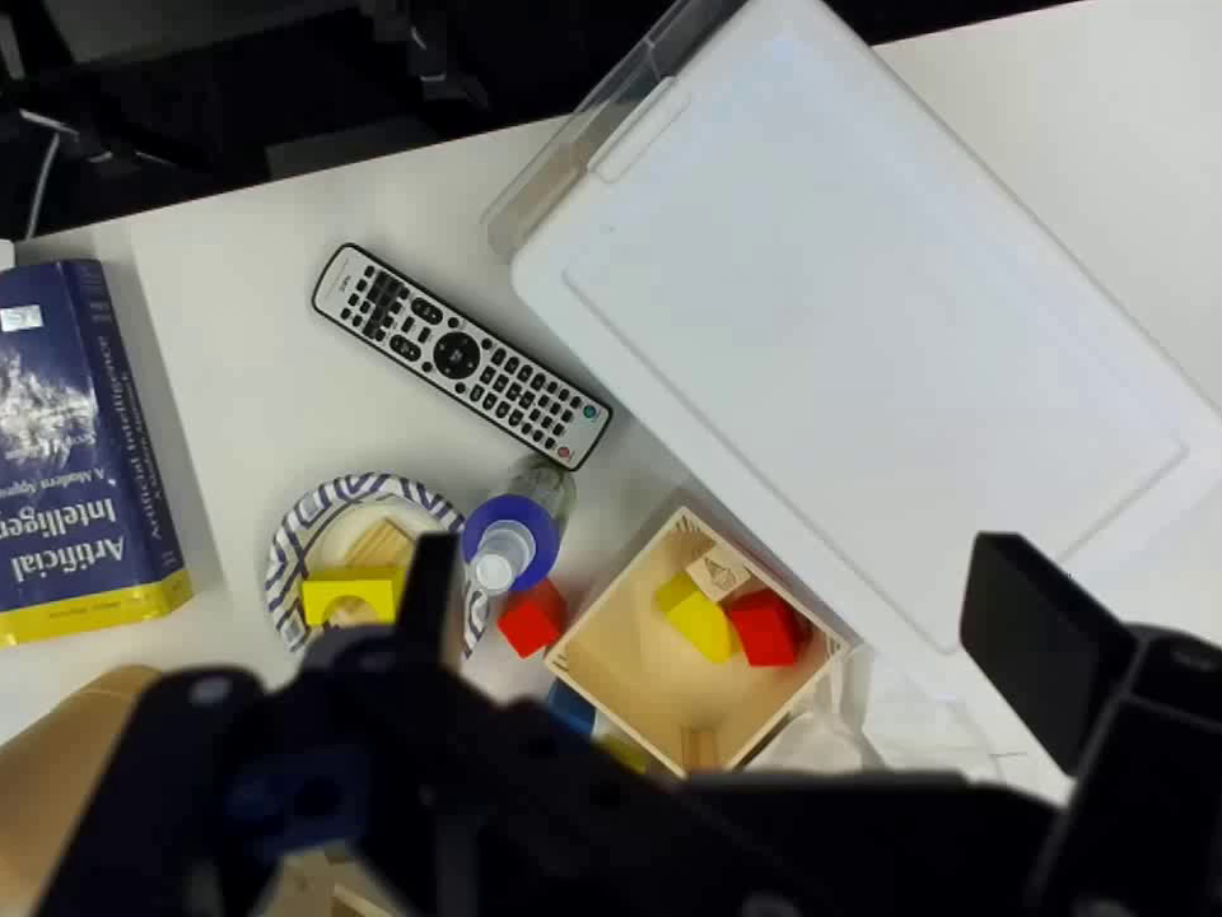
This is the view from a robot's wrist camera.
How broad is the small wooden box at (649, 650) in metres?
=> 0.141
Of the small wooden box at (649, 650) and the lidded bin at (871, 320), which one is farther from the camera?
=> small wooden box
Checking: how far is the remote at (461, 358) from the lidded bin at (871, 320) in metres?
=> 0.252
